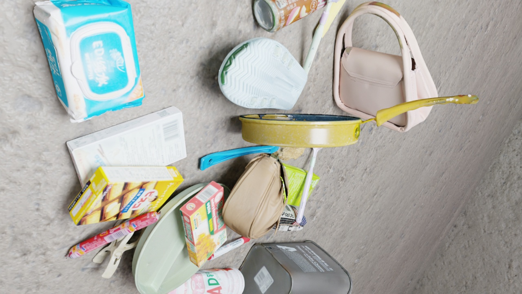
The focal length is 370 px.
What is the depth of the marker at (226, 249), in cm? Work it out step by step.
Opposite edges: (207, 259), (248, 238)
Actual size across the line of sight ≈ 9.6 cm
Size in pixels = sqrt((248 - 207)^2 + (259 - 238)^2) = 46 px
Distance = focal length * actual size / size in pixels = 370 * 9.6 / 46 = 77.2 cm
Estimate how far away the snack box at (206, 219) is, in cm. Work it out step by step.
Opposite edges: (200, 190), (204, 263)
Actual size across the line of sight ≈ 12.6 cm
Size in pixels = sqrt((204 - 200)^2 + (263 - 190)^2) = 73 px
Distance = focal length * actual size / size in pixels = 370 * 12.6 / 73 = 63.9 cm
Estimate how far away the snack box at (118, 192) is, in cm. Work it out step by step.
Opposite edges: (74, 199), (180, 183)
Actual size across the line of sight ≈ 15.3 cm
Size in pixels = sqrt((180 - 74)^2 + (199 - 183)^2) = 107 px
Distance = focal length * actual size / size in pixels = 370 * 15.3 / 107 = 52.9 cm
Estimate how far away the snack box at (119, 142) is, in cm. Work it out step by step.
Opposite edges: (74, 167), (183, 130)
Actual size across the line of sight ≈ 16.4 cm
Size in pixels = sqrt((183 - 74)^2 + (167 - 130)^2) = 115 px
Distance = focal length * actual size / size in pixels = 370 * 16.4 / 115 = 52.8 cm
